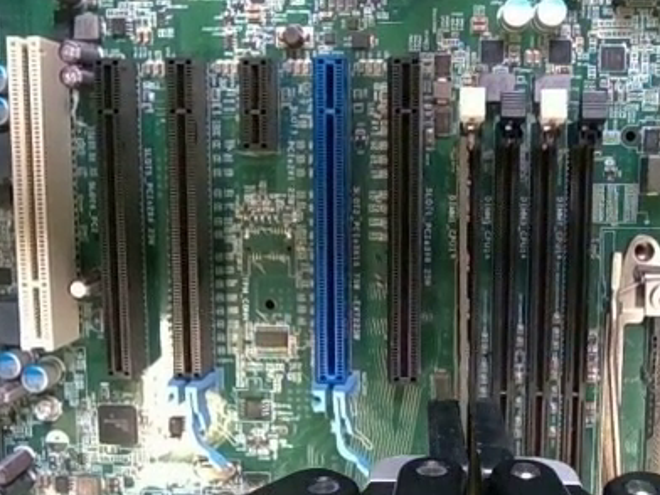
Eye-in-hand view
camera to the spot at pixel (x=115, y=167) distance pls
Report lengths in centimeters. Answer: The camera is 18.7 cm from the spot at pixel (x=115, y=167).
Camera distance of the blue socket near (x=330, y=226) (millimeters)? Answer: 183 mm.
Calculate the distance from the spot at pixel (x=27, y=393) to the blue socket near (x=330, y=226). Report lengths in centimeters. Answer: Roughly 10.2 cm in a straight line.
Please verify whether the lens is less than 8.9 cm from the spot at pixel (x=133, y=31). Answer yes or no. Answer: no
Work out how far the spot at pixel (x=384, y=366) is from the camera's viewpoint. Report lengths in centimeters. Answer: About 19.3 cm from the camera.
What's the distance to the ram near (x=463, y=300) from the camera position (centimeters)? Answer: 18.5 cm from the camera.
